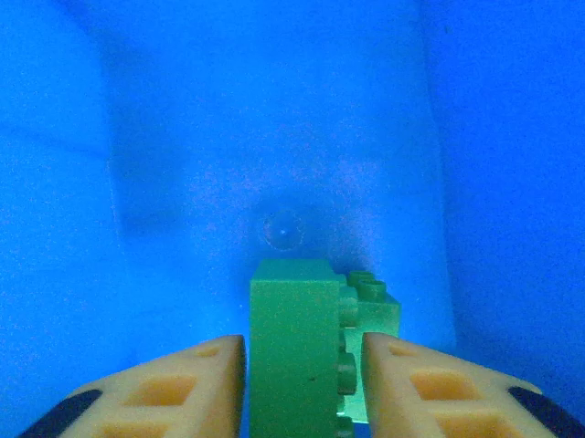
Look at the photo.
Relative to the camera, is the point at x=83, y=254 farther off than the upright green studded plastic brick near x=292, y=357? Yes or no?
Yes
What's the distance from my viewpoint to the point at x=494, y=59 (centimeters)? Roughly is fine.
10
Please estimate how far the point at x=264, y=278 lies from the point at x=384, y=350. Give it in centimeters. Roughly is fine.
3
What's the z-distance of the point at x=169, y=78 from the camera (centimeters)? Roughly is fine.
14
What's the camera depth reading for the point at x=221, y=28 (centimeters)? Roughly is fine.
14
